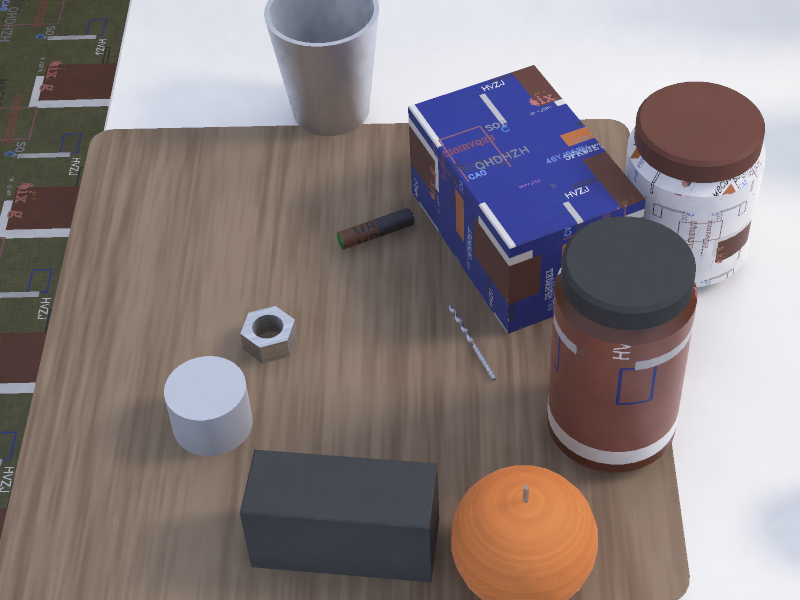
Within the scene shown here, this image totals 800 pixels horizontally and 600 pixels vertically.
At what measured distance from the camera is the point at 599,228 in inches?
26.28

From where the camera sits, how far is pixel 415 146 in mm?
825

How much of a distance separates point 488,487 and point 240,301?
8.54 inches

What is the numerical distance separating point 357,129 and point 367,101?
0.018 meters

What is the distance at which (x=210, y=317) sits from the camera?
0.804m

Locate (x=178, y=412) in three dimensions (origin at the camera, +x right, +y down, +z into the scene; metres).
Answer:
(-0.108, 0.055, 0.724)

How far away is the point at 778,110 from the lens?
902 millimetres

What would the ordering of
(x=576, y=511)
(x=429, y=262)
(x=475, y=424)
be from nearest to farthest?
1. (x=576, y=511)
2. (x=475, y=424)
3. (x=429, y=262)

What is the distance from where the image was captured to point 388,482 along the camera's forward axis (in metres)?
0.671

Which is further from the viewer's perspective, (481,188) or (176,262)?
(176,262)

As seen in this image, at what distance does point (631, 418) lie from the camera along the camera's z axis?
687 mm

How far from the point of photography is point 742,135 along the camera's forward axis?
746mm

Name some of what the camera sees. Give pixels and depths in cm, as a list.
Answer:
- cylinder [208, 405]: 72.6 cm

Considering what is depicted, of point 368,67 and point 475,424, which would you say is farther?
point 368,67

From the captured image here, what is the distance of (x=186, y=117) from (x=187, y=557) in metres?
0.321

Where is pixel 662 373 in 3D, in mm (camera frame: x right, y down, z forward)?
(119, 33, 669)

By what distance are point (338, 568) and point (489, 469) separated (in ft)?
0.307

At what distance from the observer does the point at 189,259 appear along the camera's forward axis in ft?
2.737
